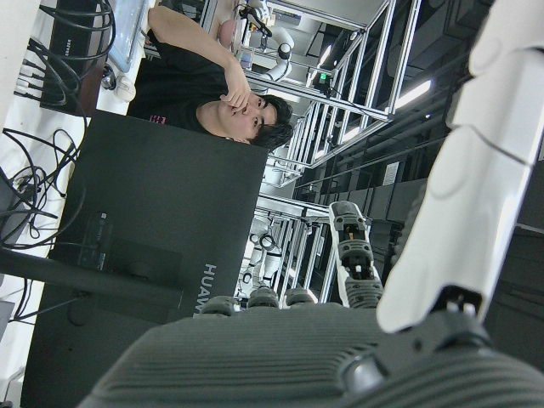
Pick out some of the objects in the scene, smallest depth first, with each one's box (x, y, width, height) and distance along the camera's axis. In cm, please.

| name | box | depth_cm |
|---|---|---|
| black Huawei monitor | [22, 111, 245, 297] | 66.8 |
| white computer mouse | [114, 75, 22, 27] | 106.3 |

